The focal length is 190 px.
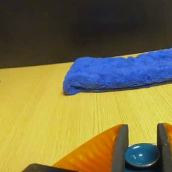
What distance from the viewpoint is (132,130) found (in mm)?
262

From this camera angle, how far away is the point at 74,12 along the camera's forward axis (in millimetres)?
476

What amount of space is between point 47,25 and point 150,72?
12.37 inches

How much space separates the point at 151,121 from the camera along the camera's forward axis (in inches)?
10.64

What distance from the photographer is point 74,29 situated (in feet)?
1.681

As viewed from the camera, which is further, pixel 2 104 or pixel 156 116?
pixel 2 104

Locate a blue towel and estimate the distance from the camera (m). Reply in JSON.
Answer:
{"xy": [138, 70], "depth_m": 0.404}

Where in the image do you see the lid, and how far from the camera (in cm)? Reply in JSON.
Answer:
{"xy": [142, 155], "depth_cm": 11.9}

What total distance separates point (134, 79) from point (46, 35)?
0.294 metres

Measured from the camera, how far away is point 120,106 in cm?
33.1

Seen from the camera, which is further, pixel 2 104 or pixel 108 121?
pixel 2 104

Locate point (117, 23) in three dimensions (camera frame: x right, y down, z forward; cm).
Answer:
(8.4, -19.7, 50.2)

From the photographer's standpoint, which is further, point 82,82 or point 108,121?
point 82,82

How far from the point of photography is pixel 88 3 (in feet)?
1.508

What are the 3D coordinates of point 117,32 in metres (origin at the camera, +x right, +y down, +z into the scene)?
(0.087, -0.174, 0.519)

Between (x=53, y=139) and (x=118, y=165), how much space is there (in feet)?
0.626

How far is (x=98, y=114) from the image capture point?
322mm

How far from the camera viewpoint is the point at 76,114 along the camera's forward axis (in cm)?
33.5

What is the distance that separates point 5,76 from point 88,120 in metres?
0.377
